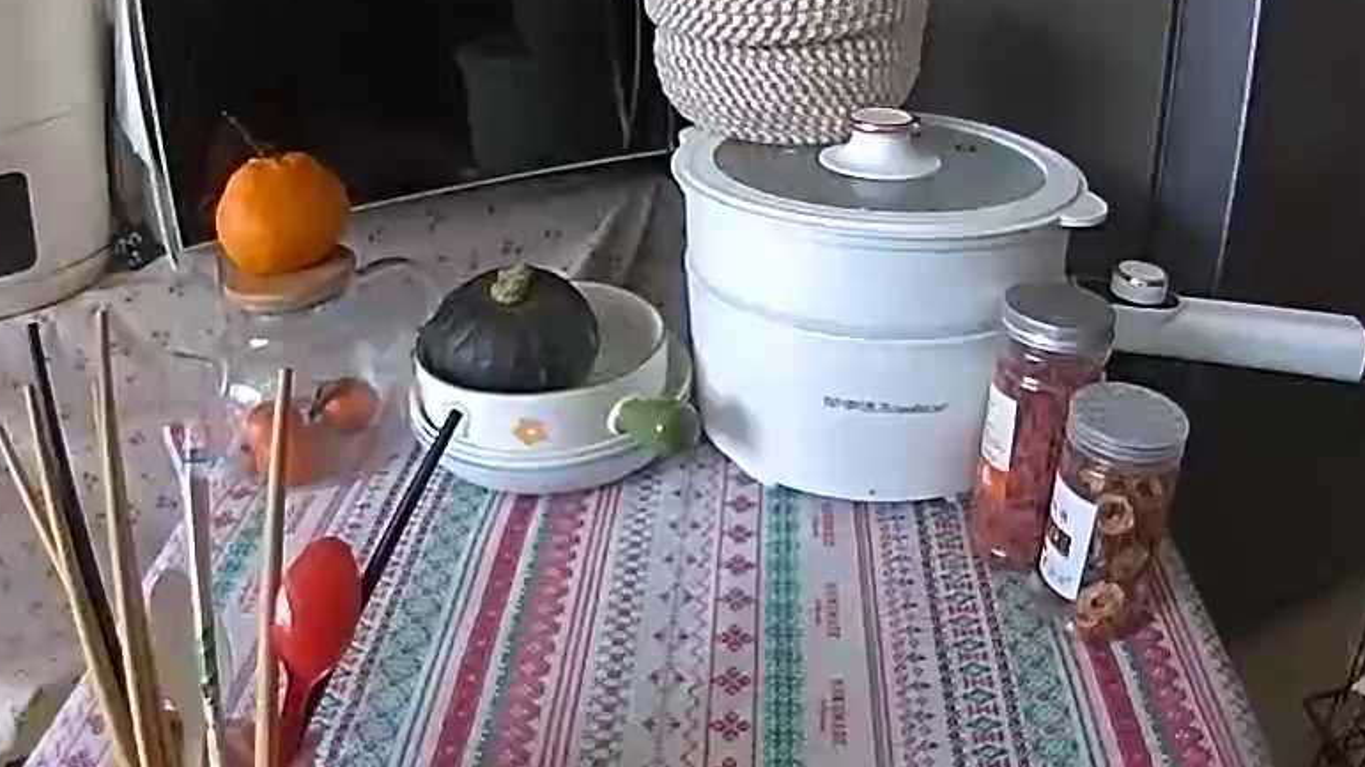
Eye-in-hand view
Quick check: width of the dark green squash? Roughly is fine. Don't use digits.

one hundred two millimetres

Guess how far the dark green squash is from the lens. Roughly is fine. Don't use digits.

five hundred ninety-five millimetres

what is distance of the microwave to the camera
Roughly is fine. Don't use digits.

six hundred forty-eight millimetres

